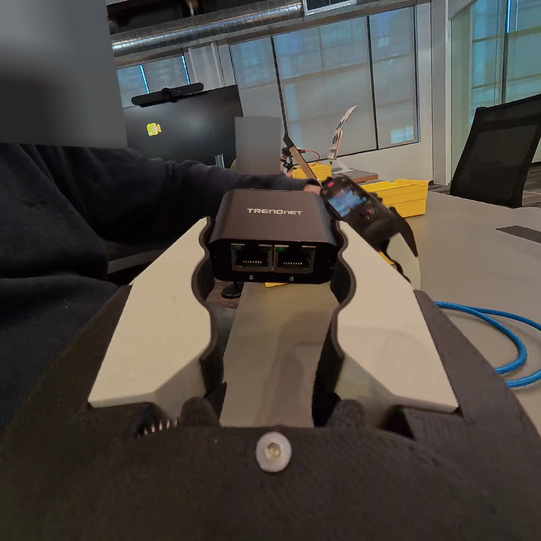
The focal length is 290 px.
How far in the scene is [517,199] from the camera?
1.111 m

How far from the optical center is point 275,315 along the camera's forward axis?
0.479 meters

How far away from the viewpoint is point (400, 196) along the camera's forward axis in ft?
2.912

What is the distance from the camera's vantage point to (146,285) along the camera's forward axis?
92 millimetres

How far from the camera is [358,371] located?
69 mm

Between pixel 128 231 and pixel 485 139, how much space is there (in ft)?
5.182

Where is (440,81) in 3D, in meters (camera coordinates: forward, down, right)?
(4.386, -2.990, 2.668)

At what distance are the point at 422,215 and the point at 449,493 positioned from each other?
973mm

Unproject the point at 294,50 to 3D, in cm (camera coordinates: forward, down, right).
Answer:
(453.4, -359.9, 39.6)

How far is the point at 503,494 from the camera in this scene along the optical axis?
2.01 inches

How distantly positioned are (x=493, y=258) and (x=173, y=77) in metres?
5.481

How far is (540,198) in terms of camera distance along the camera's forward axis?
3.170 meters

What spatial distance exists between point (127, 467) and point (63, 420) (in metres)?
0.020

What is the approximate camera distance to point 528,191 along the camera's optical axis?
3.502 metres

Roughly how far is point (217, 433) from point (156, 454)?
0.010 m

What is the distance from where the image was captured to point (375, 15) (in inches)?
170.11

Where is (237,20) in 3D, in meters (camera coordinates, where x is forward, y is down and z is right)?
(3.808, -3.454, -0.459)
